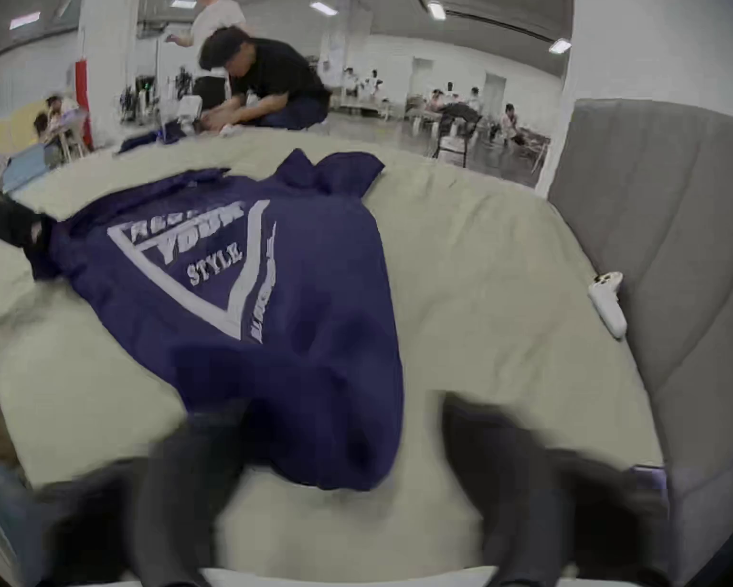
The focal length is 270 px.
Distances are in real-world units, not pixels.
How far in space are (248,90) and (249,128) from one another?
0.417m

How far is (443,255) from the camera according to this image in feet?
1.167

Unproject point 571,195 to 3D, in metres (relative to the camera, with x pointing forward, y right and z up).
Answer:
(0.607, 0.598, 0.268)

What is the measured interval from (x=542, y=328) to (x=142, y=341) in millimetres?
415

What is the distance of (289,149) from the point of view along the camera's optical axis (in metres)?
0.618

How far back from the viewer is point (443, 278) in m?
0.321

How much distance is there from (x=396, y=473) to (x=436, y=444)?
0.038 m

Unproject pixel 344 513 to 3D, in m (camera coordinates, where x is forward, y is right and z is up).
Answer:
(0.138, -0.011, -0.141)

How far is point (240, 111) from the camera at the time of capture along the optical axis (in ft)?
3.068

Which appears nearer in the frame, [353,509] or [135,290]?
[353,509]

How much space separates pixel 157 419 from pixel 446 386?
0.229 metres

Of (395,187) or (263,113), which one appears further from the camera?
(263,113)

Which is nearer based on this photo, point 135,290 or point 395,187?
point 135,290

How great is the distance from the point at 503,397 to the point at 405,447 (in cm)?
10.3

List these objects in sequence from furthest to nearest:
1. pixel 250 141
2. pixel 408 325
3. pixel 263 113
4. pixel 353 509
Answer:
pixel 263 113
pixel 250 141
pixel 408 325
pixel 353 509

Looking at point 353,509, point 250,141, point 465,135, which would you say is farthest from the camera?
point 465,135

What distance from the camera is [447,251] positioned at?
0.365 meters

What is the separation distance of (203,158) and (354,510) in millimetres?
706

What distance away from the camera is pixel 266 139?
0.683 m

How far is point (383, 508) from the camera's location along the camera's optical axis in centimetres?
14.3

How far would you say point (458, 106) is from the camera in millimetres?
2309

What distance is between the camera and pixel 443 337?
25.5 centimetres

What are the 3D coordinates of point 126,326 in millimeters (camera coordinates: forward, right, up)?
(178, -212, -34)
